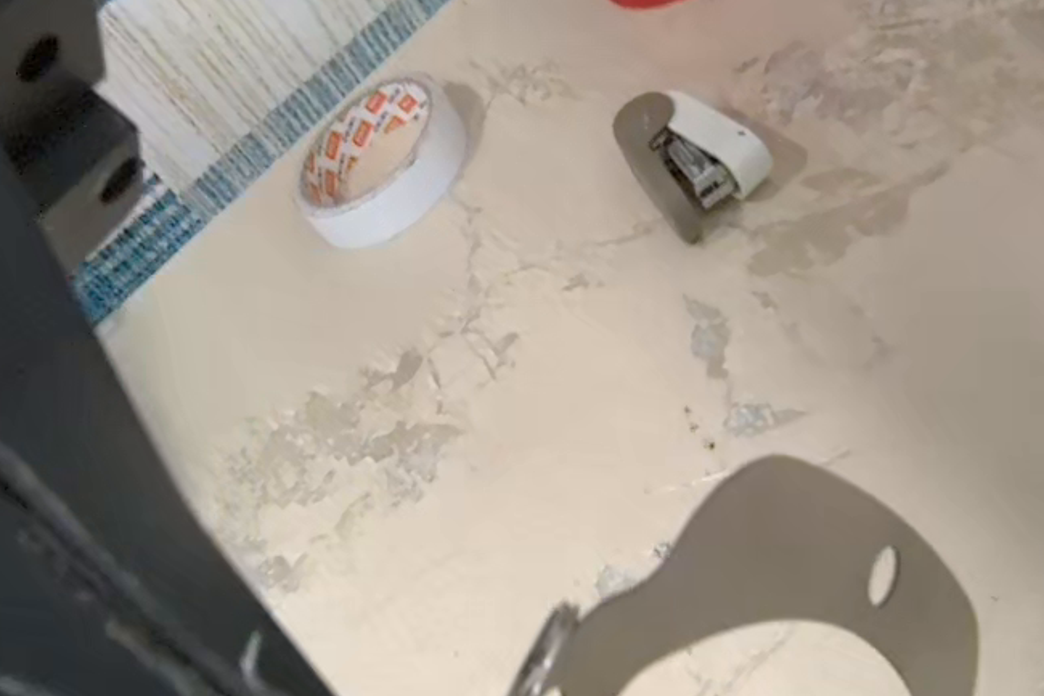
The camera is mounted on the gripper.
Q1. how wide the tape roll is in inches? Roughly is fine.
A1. 3

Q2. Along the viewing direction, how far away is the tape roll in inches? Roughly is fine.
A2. 21

